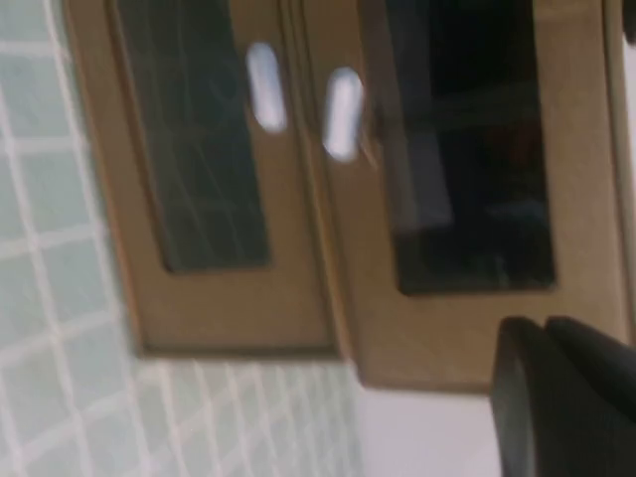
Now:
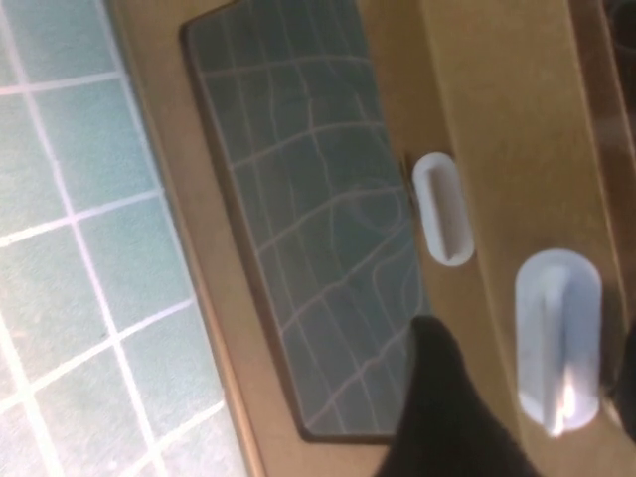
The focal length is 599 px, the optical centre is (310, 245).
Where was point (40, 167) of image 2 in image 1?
out of view
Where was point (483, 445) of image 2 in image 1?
on the gripper
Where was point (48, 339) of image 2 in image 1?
out of view
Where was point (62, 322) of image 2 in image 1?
out of view
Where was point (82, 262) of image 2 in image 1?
out of view
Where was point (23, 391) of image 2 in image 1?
out of view
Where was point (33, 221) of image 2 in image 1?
out of view
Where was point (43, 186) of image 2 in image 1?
out of view
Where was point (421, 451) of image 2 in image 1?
on the gripper
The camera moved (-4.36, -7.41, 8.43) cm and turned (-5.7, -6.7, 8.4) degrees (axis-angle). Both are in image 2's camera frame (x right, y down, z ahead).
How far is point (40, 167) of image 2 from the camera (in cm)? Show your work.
Match in image 1: out of view, so can't triangulate
Estimated depth ~ 20.3 cm
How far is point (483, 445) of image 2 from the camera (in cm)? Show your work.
Match in image 1: it moves with the camera, so can't triangulate
Estimated depth ~ 6.5 cm
